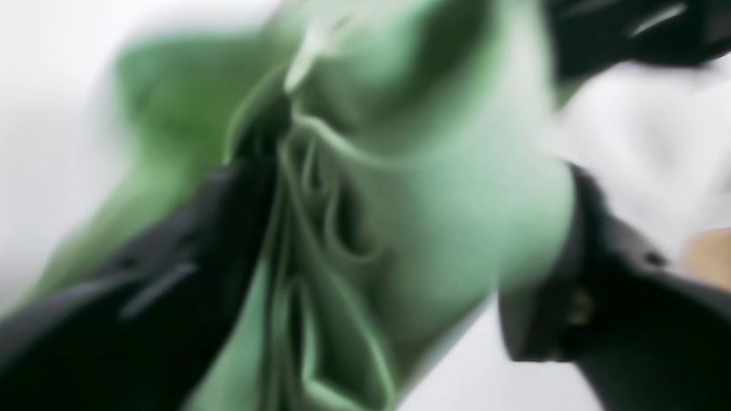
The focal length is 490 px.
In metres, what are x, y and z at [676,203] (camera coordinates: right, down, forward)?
(0.186, -0.001, 0.277)

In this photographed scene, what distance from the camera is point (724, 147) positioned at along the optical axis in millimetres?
298

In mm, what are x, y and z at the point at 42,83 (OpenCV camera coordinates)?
(-126, -48, 200)

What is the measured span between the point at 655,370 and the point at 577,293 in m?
0.017

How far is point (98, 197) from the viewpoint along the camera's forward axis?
0.194 m

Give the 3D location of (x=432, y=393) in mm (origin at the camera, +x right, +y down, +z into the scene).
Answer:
(31, 84, 214)

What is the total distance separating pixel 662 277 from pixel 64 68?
221 millimetres

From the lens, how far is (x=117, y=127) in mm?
200

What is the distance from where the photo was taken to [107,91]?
8.04 inches

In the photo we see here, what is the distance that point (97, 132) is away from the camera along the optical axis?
20.0 centimetres

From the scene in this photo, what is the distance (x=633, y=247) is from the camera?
0.076 meters

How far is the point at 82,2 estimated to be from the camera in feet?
0.685

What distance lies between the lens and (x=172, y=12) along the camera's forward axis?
0.215 metres

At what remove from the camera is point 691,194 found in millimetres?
282
